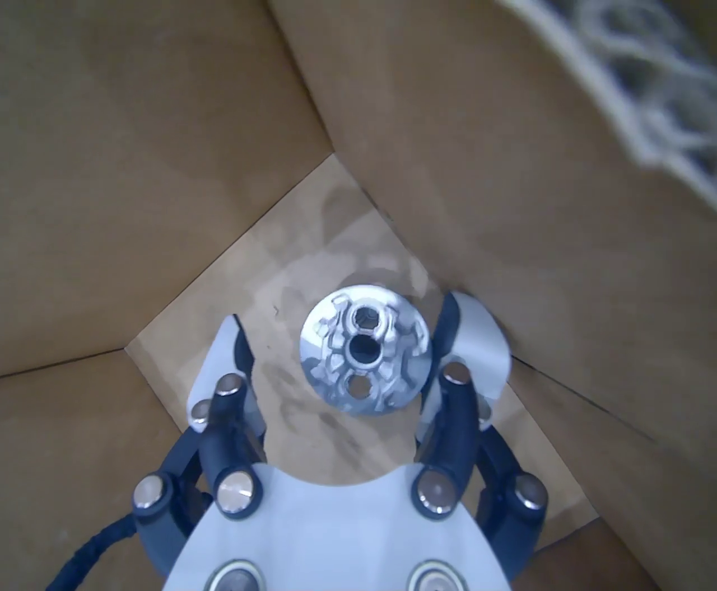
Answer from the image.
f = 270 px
am i right that the surface at [253, 190] is further from camera than the cardboard box at [139, 168]
(A) No (B) Yes
Answer:
(B) Yes
Camera distance of the surface at [513, 430]?
(A) 16.5 cm (B) 23.9 cm
Answer:
(A) 16.5 cm
what is distance of the surface at [214, 153] to the camera
(A) 11.4 cm (B) 20.9 cm
Answer:
(A) 11.4 cm
How much farther away does the surface at [401, 290] sit than the surface at [353, 318]?
(A) 8.7 cm (B) 4.8 cm
Answer:
(B) 4.8 cm
distance camera the surface at [297, 155]
(A) 15.3 cm (B) 25.2 cm (C) 9.3 cm
Answer:
(A) 15.3 cm
Looking at this photo, what's the depth of the surface at [315, 364]?
(A) 8.2 cm (B) 12.5 cm (C) 18.9 cm
Answer:
(B) 12.5 cm
